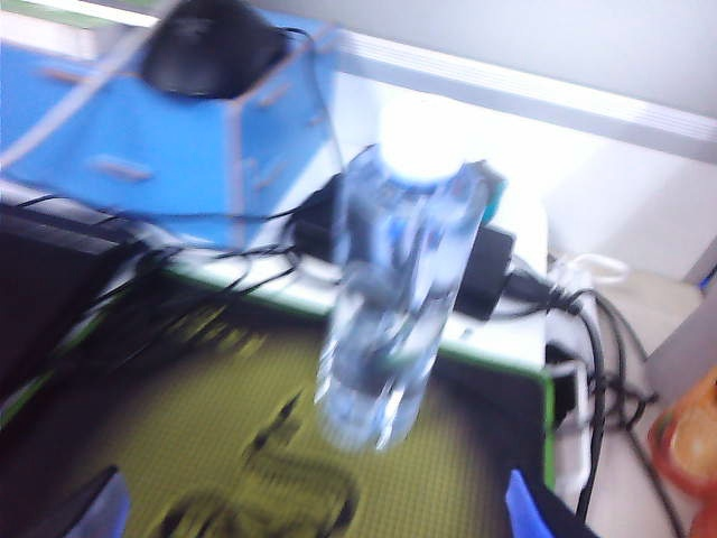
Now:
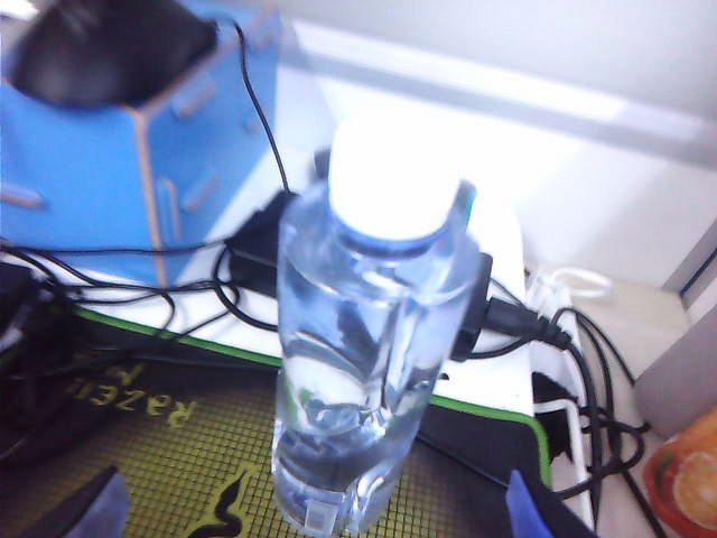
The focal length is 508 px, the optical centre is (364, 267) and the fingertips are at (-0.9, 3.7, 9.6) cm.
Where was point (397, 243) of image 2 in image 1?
[426, 181]
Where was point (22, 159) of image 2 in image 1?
[137, 139]
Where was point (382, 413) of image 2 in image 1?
[407, 322]
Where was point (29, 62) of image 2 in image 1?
[153, 59]
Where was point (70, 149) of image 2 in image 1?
[175, 131]
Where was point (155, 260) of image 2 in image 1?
[234, 228]
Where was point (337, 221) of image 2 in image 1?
[386, 166]
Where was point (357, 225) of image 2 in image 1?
[399, 167]
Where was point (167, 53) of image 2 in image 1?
[251, 56]
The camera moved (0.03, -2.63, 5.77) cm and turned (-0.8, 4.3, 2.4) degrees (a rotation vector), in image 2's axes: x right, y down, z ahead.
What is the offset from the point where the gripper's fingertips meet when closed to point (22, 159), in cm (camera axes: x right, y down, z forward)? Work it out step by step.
In image 1: (137, 139)
Lens distortion: small
Without the rotation = (137, 139) rotated by (0.8, -4.3, -2.4) degrees = (83, 137)
Parallax in x = 83 - 22 = 61 px
Pixels from centre = 83 - 364 = -281 px
Depth = (focal length * move right - pixels from centre * move ahead) / parallax = (508 * 0.03 - (-281) * 5.77) / 61 = (15.24 - (-1621.37)) / 61 = 1636.61 / 61 = 26.8 cm
Right of the camera = (x - centre x) * depth / focal length = (22 - 364) * 26.8 / 508 = -18.0 cm
Down from the camera = (y - centre y) * depth / focal length = (159 - 267) * 26.8 / 508 = -5.7 cm
From the fingertips = (right, down, depth) - fingertips = (-18.0, -5.7, 26.8) - (-0.9, 3.7, 9.6) = (-17.1, -9.4, 17.2) cm
Would the fingertips close on that exact spot? no
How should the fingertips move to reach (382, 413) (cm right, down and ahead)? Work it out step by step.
In image 1: (407, 322)
Lens distortion: small
Without the rotation = (407, 322) rotated by (0.8, -4.3, -2.4) degrees = (371, 314)
Parallax in y = 314 - 413 = -99 px
Pixels from centre = 314 - 267 = 47 px
Depth = (focal length * move down - pixels from centre * move ahead) / parallax = (508 * (-2.63) - 47 * 5.77) / (-99) = (-1336.04 - 271.19) / (-99) = -1607.23 / (-99) = 16.2 cm
Right of the camera = (x - centre x) * depth / focal length = (382 - 364) * 16.2 / 508 = 0.6 cm
Down from the camera = (y - centre y) * depth / focal length = (413 - 267) * 16.2 / 508 = 4.7 cm
From the fingertips = (right, down, depth) - fingertips = (0.6, 4.7, 16.2) - (-0.9, 3.7, 9.6) = (1.5, 1.0, 6.6) cm
Would the fingertips close on that exact spot? no
